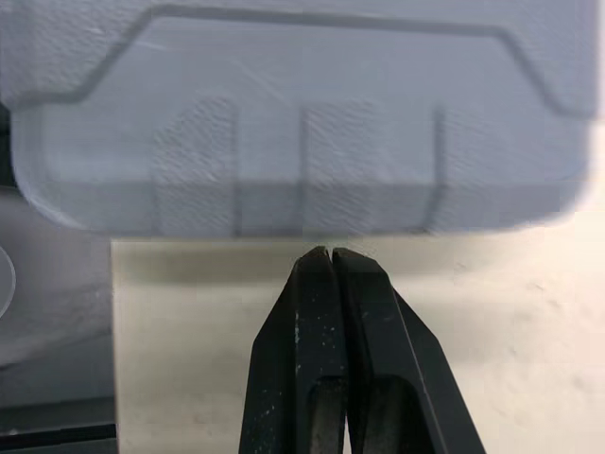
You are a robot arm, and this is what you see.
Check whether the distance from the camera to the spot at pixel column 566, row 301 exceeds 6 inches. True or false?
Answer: False.
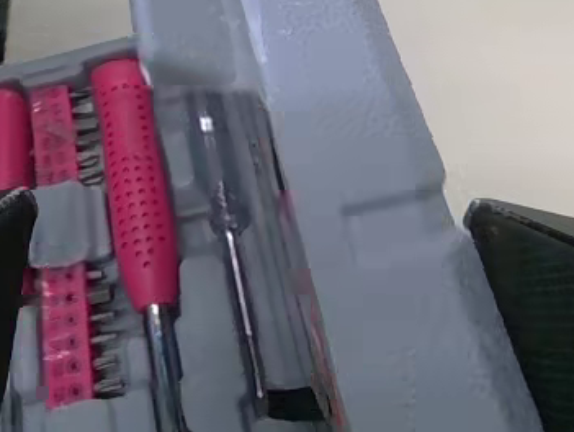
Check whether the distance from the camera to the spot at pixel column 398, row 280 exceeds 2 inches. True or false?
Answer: True.
